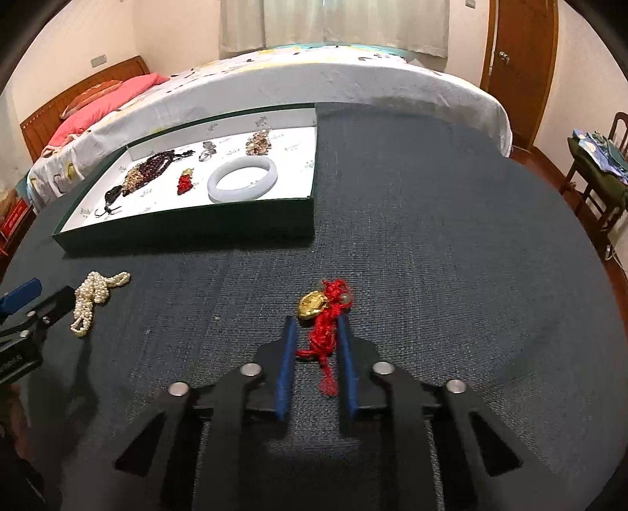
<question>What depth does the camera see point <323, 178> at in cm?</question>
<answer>21.5 cm</answer>
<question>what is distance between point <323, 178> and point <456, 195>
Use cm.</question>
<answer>13.0 cm</answer>
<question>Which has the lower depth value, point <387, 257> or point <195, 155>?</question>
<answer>point <387, 257></answer>
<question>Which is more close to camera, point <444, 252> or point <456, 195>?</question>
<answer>point <444, 252></answer>
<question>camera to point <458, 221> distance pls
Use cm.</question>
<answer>17.6 cm</answer>
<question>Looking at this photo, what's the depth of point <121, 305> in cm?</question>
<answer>13.8 cm</answer>
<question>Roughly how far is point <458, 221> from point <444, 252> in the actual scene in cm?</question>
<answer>4.4 cm</answer>
